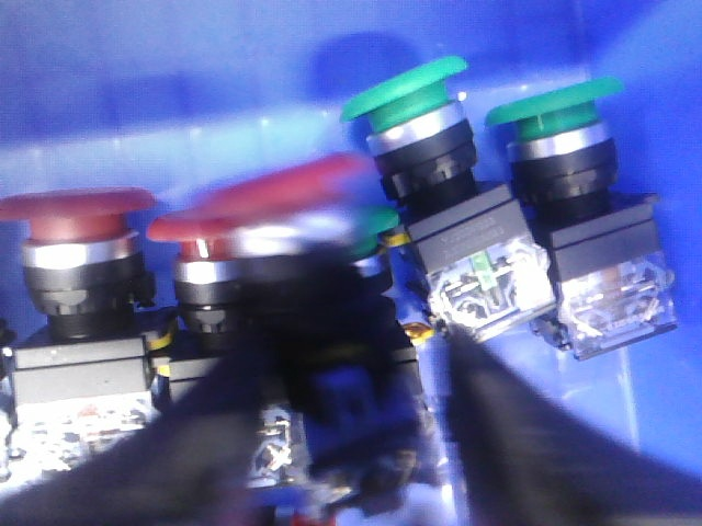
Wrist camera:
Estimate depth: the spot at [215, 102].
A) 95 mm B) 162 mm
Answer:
B)
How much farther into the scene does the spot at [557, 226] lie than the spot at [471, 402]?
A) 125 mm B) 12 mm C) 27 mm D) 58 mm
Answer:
D)
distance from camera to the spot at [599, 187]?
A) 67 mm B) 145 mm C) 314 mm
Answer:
B)
